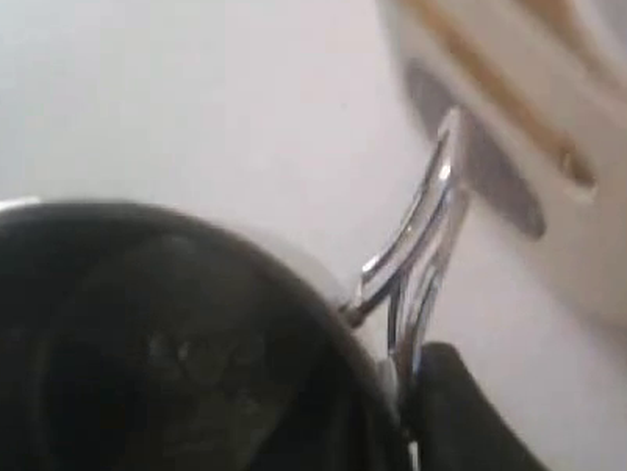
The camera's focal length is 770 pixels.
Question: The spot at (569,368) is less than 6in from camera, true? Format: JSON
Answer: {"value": false}

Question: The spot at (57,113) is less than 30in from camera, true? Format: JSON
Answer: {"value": true}

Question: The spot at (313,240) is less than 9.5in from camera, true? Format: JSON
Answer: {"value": false}

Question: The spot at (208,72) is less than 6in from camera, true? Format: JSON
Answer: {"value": false}

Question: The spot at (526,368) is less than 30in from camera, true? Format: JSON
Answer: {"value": true}

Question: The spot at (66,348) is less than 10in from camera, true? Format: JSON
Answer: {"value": true}

